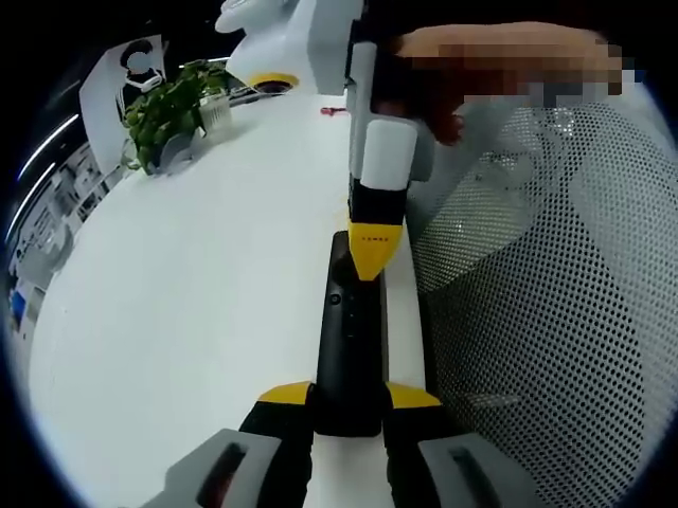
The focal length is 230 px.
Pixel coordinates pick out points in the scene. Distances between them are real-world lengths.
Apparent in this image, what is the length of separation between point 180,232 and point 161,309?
11.8 cm

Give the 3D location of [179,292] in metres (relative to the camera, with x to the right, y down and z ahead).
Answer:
(-0.169, 0.020, 0.173)

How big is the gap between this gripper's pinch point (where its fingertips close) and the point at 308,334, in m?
0.039

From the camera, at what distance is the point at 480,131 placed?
139 mm

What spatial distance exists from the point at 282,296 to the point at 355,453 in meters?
0.126

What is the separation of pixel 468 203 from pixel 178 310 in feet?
0.901

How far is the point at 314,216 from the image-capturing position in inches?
8.98

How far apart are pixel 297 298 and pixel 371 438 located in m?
0.114

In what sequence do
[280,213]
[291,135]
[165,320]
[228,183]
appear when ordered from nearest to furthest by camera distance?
[165,320], [280,213], [228,183], [291,135]

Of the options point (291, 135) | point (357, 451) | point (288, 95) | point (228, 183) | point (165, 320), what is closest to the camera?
point (357, 451)

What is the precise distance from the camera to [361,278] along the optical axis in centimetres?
14.2

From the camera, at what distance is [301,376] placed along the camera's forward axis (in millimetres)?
133

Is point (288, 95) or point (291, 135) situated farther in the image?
point (288, 95)

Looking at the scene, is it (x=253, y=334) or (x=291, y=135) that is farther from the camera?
(x=291, y=135)

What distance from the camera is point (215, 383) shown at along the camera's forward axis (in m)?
0.126

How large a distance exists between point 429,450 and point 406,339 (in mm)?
96

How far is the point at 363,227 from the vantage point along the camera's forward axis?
111mm

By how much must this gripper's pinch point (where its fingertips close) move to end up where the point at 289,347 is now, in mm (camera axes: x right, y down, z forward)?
(-40, 2, 21)

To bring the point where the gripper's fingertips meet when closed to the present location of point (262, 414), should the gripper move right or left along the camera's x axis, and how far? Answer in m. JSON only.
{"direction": "left", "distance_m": 0.033}

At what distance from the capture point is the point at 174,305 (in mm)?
164

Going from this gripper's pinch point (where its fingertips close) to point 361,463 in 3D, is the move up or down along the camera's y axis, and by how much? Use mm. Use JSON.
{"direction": "down", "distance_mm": 63}

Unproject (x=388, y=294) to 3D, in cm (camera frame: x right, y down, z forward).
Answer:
(2.8, 1.7, 16.6)

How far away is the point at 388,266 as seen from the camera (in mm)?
182

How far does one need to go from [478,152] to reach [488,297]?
4.72 inches

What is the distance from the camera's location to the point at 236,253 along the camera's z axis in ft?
0.658

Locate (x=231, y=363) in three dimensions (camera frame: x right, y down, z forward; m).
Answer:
(-0.087, 0.067, 0.136)
